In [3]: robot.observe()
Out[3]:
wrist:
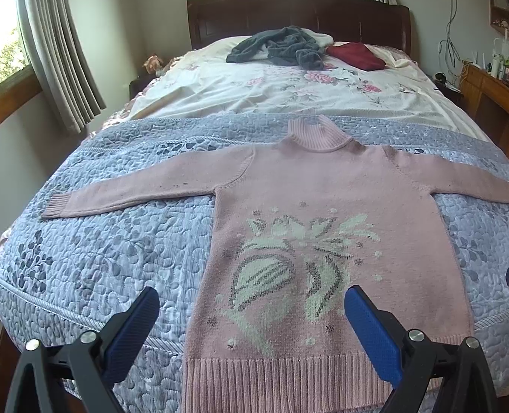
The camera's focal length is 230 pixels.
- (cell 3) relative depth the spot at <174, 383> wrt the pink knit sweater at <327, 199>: -20.1 cm
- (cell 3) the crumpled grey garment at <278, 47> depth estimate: 108.1 cm
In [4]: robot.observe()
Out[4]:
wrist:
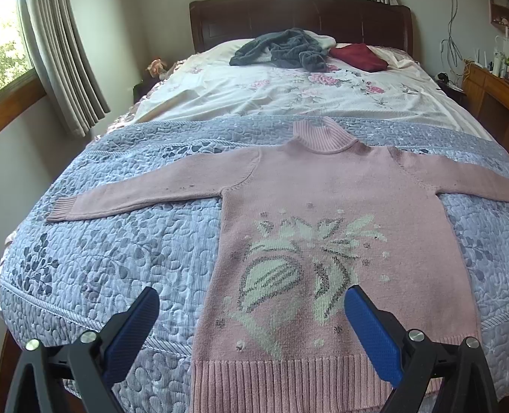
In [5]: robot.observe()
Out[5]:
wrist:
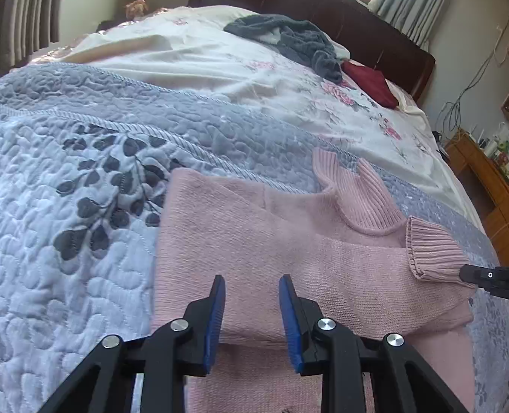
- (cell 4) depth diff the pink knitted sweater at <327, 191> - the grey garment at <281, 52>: -63.7 cm
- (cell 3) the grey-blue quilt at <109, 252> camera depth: 33.0 cm
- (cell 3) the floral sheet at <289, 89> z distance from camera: 83.7 cm
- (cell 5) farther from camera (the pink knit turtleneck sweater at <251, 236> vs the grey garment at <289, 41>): the grey garment
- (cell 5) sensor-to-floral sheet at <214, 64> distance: 49.8 cm
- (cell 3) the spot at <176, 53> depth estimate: 162.7 cm
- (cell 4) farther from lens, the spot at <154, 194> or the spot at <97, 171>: the spot at <97, 171>
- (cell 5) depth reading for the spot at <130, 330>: 12.5 cm
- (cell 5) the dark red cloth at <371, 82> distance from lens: 96.1 cm
